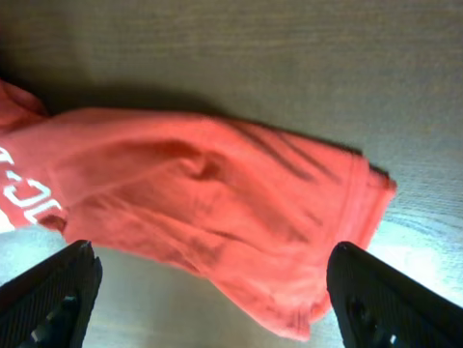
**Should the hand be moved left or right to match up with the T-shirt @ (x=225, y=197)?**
Right!

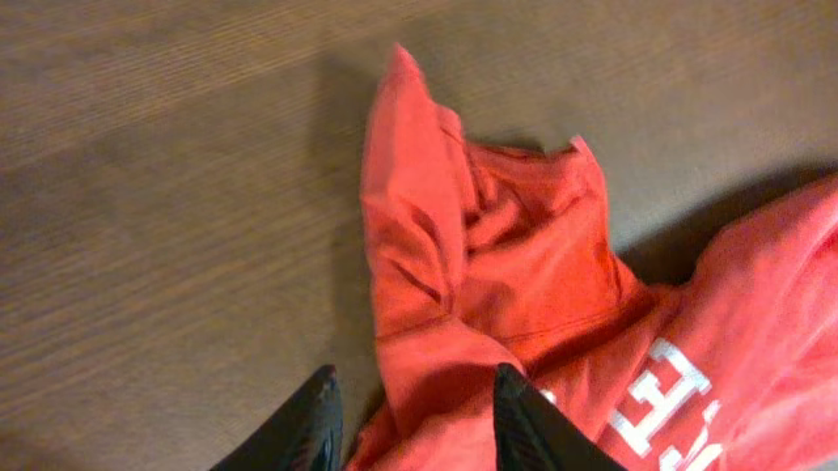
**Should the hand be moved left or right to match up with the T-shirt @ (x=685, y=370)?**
Right!

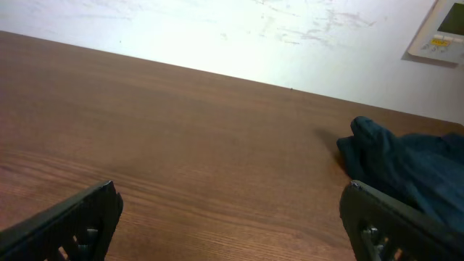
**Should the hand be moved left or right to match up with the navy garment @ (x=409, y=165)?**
Right!

